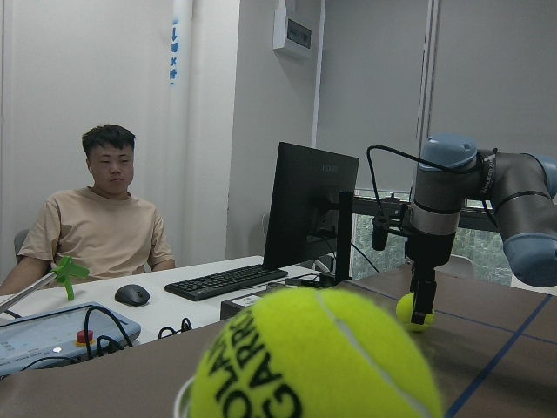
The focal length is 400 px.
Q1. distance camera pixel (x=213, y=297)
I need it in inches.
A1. Around 46.3 inches.

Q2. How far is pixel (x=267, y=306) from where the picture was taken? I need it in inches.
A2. Roughly 4.6 inches.

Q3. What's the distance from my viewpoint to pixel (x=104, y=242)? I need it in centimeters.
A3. Depth: 156.6 centimeters.

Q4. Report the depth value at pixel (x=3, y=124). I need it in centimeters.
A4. Around 203.2 centimeters.

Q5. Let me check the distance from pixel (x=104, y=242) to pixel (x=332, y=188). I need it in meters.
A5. About 0.932 meters, straight-line.

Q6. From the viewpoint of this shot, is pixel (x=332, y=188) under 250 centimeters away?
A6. Yes.

